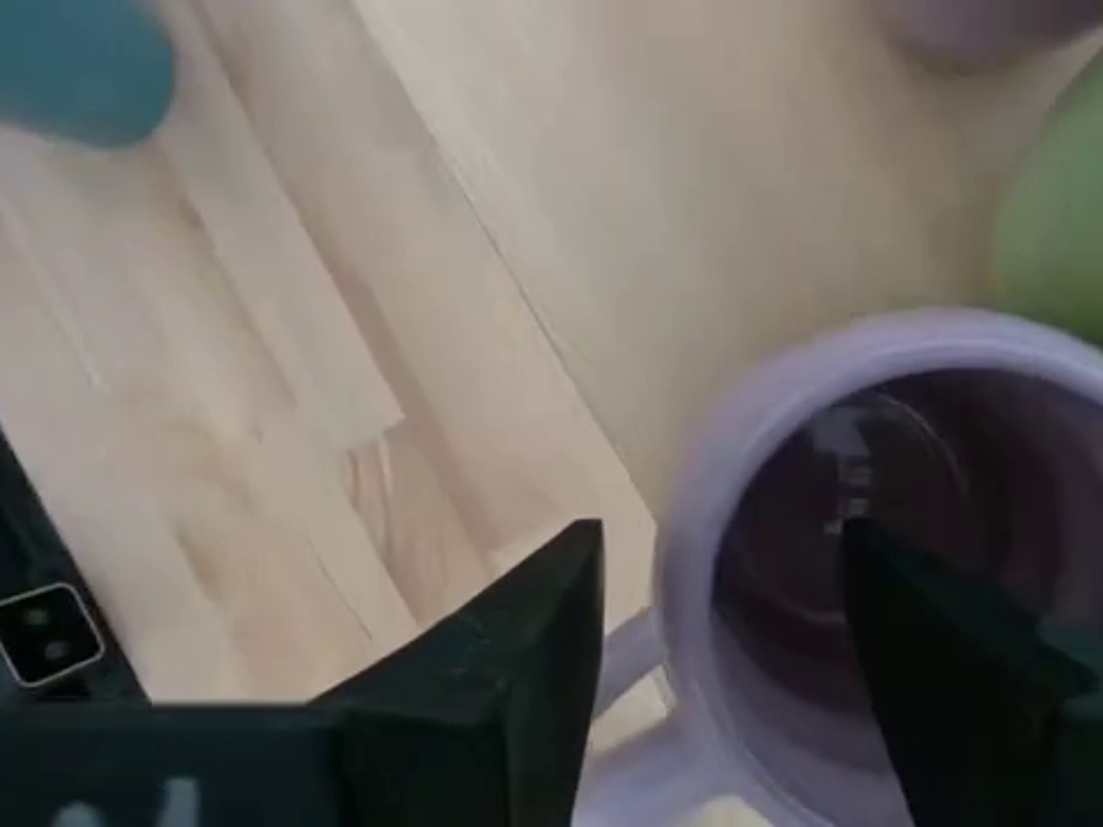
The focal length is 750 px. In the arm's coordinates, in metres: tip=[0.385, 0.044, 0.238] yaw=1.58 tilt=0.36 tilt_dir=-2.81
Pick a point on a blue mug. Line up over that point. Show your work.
Blue mug: pixel (51, 67)
Going straight down, the gripper lands at: (742, 448)
Gap right in the image ≈ -0.282 m
Gap up in the image ≈ 0.157 m
Image right, in the arm's axes = (cos(yaw), sin(yaw)) = (cos(1.58), sin(1.58)) = (-0.009, 1.000)
Image up, in the arm's axes = (-sin(yaw), cos(yaw)) = (-1.000, -0.009)
Move = gap right · image right + gap up · image up = -0.282 · (-0.009, 1.000) + 0.157 · (-1.000, -0.009) = (-0.154, -0.283) m
Goal = tip + move = (0.385, 0.044) + (-0.154, -0.283) = (0.231, -0.239) m
Length of the move = √((-0.154)² + (-0.283)²) = 0.322 m
Already lined up (within 0.02 m)? 0.322 ≥ 0.02, so no
